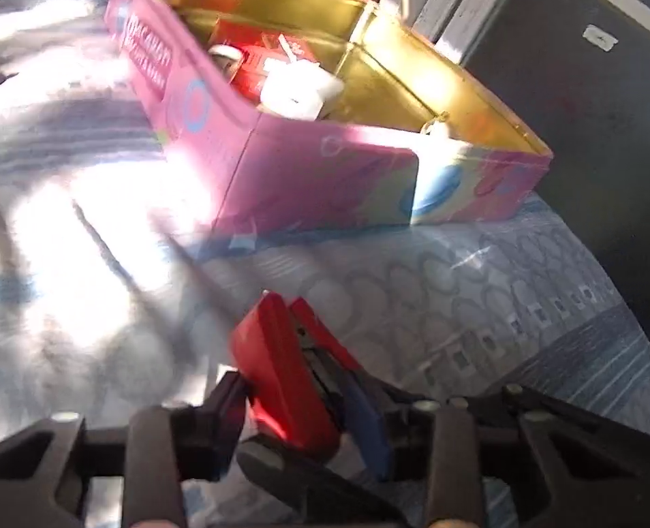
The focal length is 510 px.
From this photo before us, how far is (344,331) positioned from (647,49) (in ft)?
1.571

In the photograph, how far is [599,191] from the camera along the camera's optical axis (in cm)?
51.8

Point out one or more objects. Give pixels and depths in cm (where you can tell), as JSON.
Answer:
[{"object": "red stapler", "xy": [285, 377]}, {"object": "pink tin", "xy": [325, 180], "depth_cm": 25.8}]

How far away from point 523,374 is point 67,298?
9.64 inches

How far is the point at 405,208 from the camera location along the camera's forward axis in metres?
0.319

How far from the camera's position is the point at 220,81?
0.735 ft

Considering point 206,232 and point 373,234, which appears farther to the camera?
point 373,234

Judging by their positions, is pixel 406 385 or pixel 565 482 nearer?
pixel 565 482

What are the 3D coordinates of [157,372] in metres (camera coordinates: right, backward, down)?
(-0.062, -0.180, 0.041)

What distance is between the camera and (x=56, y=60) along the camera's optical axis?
0.304 meters

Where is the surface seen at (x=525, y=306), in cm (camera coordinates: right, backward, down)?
(13.6, -32.5, 2.9)

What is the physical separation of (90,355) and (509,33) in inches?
23.21

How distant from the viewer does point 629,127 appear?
0.475 metres

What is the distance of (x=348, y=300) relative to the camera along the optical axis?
254mm

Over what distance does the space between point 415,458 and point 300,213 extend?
0.182 m

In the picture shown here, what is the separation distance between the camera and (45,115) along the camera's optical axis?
0.840 feet

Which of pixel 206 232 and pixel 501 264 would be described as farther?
pixel 501 264

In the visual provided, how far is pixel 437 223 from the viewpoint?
1.167 ft
